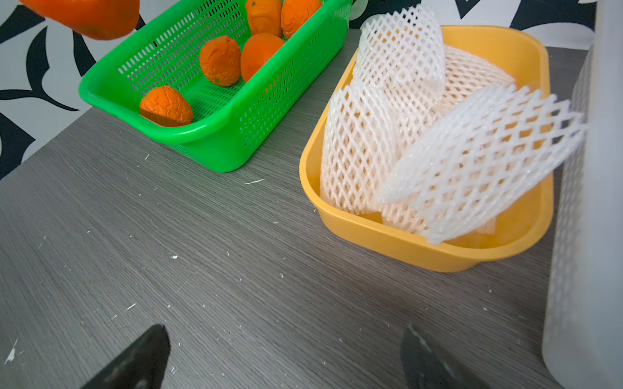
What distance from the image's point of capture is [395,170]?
0.164 m

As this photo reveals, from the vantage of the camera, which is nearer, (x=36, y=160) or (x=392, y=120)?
(x=392, y=120)

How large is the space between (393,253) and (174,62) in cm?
41.3

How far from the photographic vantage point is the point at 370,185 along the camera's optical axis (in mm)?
187

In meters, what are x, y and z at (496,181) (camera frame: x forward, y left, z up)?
(0.141, -0.098, 0.006)

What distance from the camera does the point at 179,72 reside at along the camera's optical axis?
383 millimetres

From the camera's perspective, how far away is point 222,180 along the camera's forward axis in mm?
294

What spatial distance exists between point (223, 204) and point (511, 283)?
269 mm

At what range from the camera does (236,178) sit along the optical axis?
29.2 centimetres

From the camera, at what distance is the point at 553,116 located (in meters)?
0.138

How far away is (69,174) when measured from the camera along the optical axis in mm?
350

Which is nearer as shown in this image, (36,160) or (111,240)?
(111,240)

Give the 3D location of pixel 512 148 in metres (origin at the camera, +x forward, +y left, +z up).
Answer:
(0.140, -0.105, 0.023)

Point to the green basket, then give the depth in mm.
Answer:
[186, 133], 200 mm

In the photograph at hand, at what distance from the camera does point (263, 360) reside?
7.36 inches

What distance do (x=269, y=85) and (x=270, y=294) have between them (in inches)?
7.80

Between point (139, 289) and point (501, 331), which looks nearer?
point (501, 331)

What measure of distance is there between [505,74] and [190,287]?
354 mm
